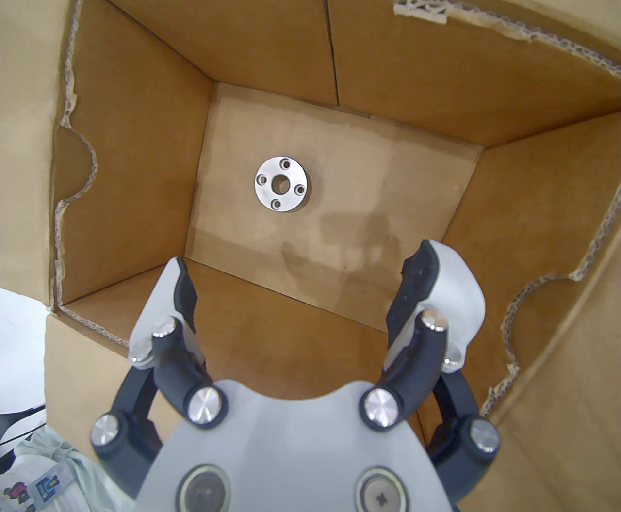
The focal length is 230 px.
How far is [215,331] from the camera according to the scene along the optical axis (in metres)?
0.201

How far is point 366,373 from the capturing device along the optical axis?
198 mm

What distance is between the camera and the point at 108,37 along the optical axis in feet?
0.461

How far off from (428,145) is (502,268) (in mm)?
141

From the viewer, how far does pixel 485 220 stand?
16.8 cm

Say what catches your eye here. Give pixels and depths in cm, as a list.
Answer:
- flange (281, 183): 26.0 cm

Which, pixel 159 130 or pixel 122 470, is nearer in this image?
pixel 122 470

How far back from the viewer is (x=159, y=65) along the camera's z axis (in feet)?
0.616

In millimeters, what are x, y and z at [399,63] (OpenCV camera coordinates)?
(58, -103, 123)

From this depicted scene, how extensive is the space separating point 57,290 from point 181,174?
0.158m

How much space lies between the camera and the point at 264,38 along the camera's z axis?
0.139 m

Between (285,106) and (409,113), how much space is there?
129mm

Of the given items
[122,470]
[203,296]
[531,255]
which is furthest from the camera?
[203,296]

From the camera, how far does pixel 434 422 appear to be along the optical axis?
5.66 inches

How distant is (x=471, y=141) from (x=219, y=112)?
26.7cm

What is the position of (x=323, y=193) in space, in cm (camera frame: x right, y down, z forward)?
(2.7, -5.7, 25.4)

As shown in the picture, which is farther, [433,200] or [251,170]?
[251,170]

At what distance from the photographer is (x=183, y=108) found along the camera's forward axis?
0.232 metres
